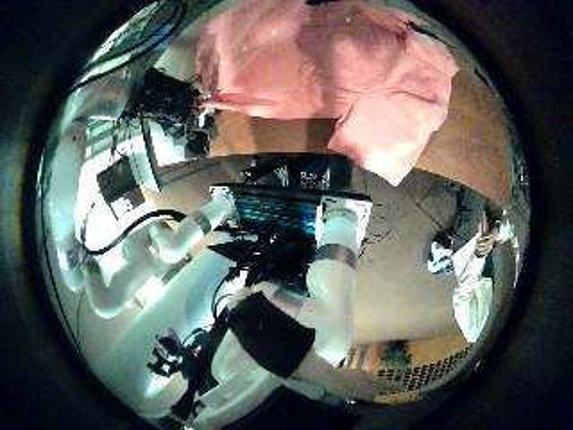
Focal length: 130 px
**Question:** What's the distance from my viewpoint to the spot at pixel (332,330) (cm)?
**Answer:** About 12.0 centimeters

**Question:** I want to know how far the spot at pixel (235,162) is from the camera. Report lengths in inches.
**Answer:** About 51.8 inches

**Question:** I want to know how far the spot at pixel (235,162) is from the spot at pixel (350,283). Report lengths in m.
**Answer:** About 1.421 meters

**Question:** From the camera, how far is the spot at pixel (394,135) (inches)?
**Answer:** About 6.4 inches

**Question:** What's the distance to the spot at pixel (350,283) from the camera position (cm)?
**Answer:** About 18.5 centimeters

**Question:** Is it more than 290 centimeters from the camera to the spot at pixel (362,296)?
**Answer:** No

